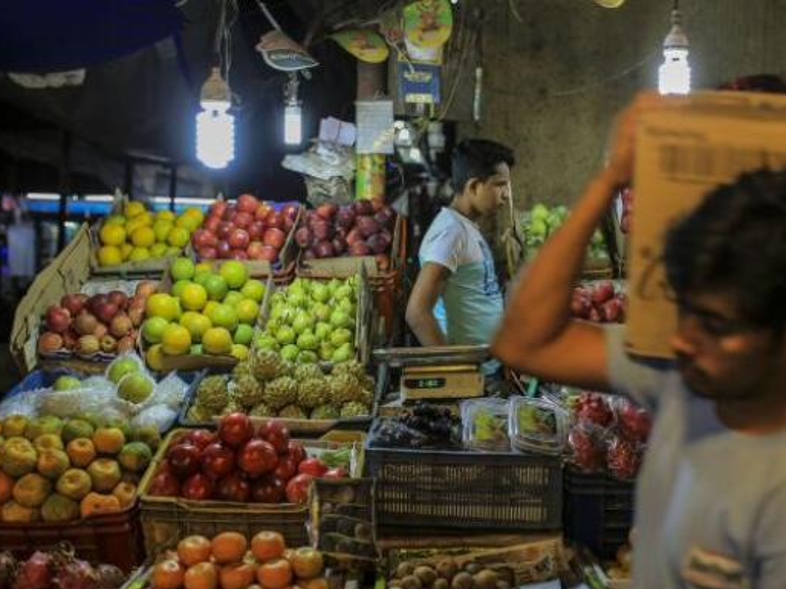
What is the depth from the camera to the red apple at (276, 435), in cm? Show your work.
Edge pixels: (263, 423), (288, 447)
Real size across the view ~ 15.3 cm
Apparent size = sqrt((288 - 263)**2 + (447 - 423)**2) = 35 px
Focal length ~ 1030 px
Distance = focal length * real size / apparent size = 1030 * 15.3 / 35 = 450.3 cm
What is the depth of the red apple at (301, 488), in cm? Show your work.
Edge pixels: (299, 473), (299, 504)
Real size across the view ~ 13.0 cm
Apparent size = 504 - 473 = 31 px
Distance = focal length * real size / apparent size = 1030 * 13.0 / 31 = 431.9 cm
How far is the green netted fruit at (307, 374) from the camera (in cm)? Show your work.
Edge pixels: (293, 373), (323, 373)
Real size across the view ~ 16.3 cm
Apparent size = 323 - 293 = 30 px
Distance = focal length * real size / apparent size = 1030 * 16.3 / 30 = 559.6 cm
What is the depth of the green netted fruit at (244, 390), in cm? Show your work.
Edge pixels: (229, 389), (263, 389)
Real size across the view ~ 18.1 cm
Apparent size = 263 - 229 = 34 px
Distance = focal length * real size / apparent size = 1030 * 18.1 / 34 = 548.3 cm
